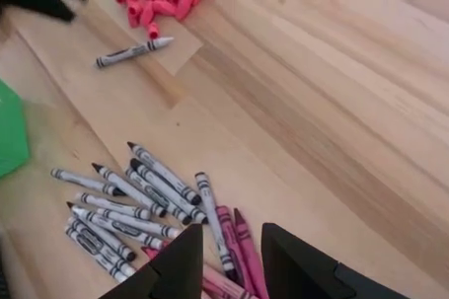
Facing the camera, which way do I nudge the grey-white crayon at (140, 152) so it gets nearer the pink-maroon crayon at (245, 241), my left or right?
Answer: left
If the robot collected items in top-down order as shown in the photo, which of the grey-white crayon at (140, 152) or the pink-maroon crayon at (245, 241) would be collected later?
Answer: the pink-maroon crayon
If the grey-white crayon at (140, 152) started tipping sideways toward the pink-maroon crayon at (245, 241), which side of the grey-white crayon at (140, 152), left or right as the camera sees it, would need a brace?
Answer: right
